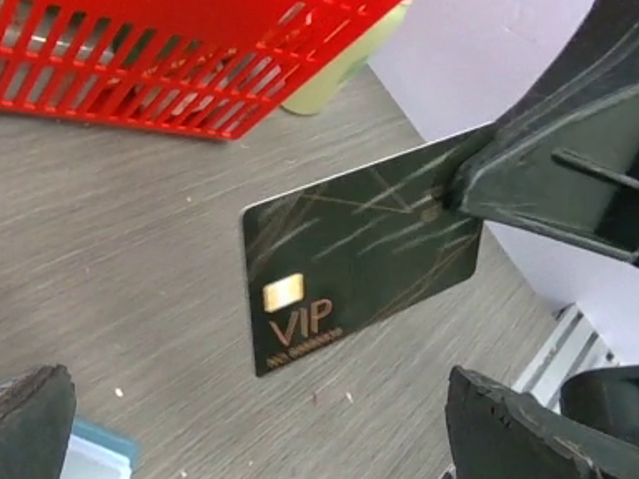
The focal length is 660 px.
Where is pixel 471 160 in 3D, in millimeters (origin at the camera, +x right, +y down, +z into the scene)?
(42, -22, 190)

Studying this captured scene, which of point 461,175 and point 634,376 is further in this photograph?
point 634,376

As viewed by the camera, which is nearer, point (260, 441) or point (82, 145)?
point (260, 441)

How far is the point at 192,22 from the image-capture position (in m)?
0.402

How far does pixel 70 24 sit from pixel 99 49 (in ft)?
0.152

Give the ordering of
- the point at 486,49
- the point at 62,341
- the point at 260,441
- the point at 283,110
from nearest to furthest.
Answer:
the point at 62,341
the point at 260,441
the point at 283,110
the point at 486,49

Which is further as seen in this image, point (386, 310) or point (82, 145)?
point (82, 145)

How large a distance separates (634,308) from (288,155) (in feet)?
1.467

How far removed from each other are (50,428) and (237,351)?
0.323 m

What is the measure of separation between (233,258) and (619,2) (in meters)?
0.326

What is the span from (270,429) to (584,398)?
23.1 cm

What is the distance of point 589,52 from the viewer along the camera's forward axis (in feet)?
0.710

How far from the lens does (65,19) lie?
0.365 meters

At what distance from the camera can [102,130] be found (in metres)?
0.477

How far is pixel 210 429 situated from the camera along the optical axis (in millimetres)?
400

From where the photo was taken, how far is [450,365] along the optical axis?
591 mm

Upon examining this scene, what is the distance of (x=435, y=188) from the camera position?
18.9cm

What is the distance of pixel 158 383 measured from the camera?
0.395 m

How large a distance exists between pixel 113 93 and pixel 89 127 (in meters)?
0.044

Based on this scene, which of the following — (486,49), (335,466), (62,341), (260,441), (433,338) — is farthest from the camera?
(486,49)

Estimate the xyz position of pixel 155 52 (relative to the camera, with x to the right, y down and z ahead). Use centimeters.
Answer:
(-10.3, -11.7, 41.6)

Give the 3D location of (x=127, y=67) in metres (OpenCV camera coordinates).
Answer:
(-0.124, -0.110, 0.424)

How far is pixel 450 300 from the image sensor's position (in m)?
0.646
